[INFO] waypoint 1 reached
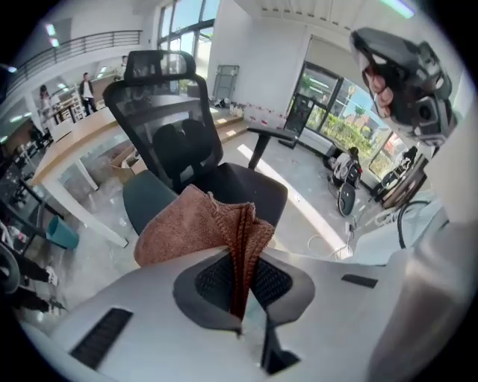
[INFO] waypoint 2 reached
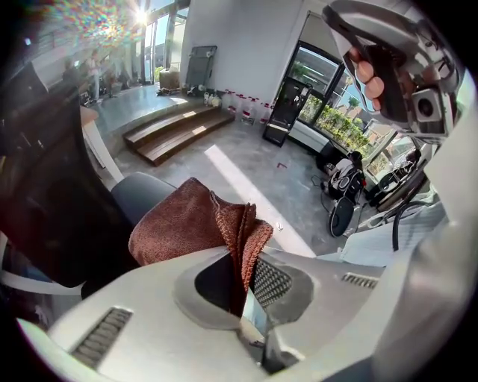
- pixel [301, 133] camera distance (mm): 1973
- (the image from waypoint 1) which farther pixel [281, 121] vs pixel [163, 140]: pixel [281, 121]
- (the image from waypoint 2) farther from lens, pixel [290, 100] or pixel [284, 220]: pixel [290, 100]
